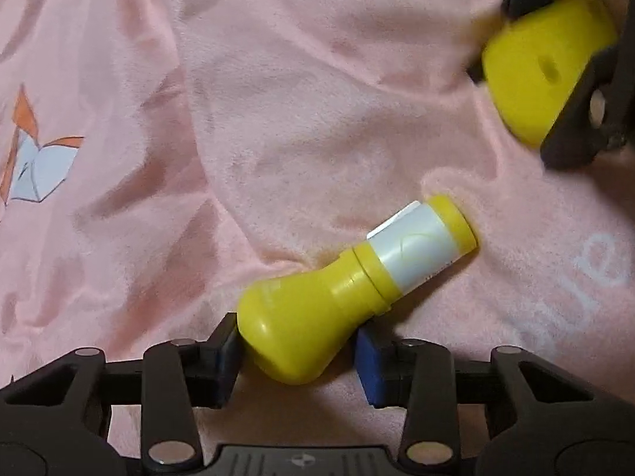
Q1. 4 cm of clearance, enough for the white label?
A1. Yes

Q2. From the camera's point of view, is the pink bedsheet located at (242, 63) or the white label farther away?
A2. The pink bedsheet

